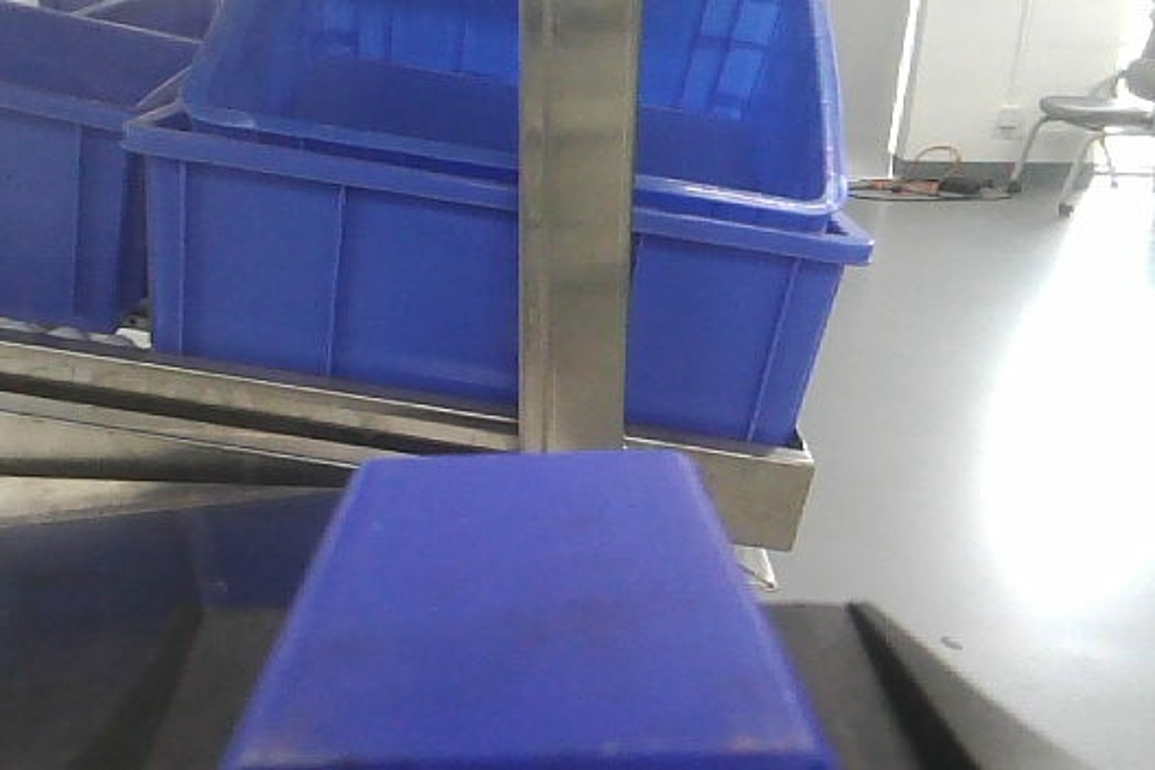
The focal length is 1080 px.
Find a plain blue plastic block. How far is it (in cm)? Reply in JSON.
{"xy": [532, 727], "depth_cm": 7.4}
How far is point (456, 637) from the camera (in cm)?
8.4
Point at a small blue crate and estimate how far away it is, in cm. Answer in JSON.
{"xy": [353, 267], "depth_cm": 73.1}
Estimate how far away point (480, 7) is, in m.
0.997
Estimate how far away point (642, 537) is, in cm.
9.7
